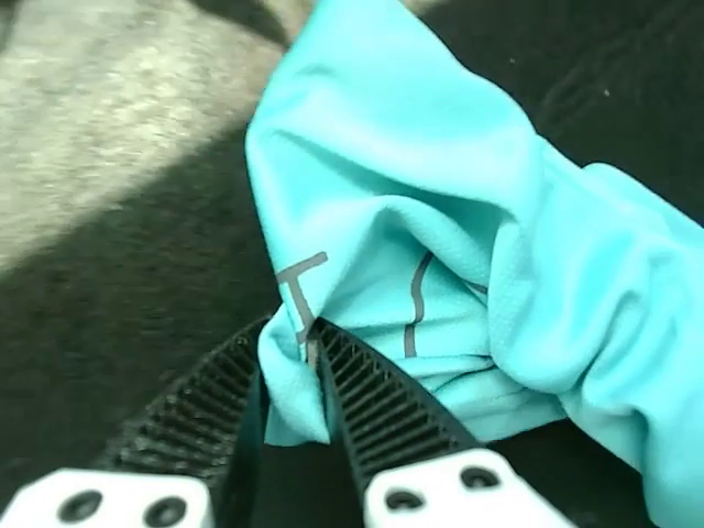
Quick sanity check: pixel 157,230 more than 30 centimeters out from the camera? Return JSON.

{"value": false}

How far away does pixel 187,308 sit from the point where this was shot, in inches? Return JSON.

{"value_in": 6.0}

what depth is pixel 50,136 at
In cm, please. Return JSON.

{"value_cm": 14.9}

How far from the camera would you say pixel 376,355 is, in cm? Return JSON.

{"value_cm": 11.1}

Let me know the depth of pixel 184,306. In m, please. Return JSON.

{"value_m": 0.152}

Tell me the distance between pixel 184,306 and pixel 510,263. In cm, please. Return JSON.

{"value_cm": 9.5}

